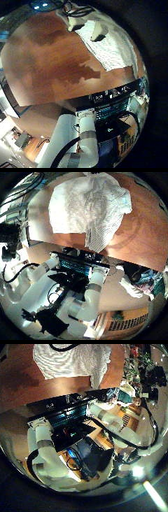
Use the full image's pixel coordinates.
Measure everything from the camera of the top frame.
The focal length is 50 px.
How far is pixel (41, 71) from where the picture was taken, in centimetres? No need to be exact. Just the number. 19
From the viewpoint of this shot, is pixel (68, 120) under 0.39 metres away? No.
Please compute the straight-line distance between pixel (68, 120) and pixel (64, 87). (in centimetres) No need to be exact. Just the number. 99
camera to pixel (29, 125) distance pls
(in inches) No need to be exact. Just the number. 43
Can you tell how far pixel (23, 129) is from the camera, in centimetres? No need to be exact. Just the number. 118
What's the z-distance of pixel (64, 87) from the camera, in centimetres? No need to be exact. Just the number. 22
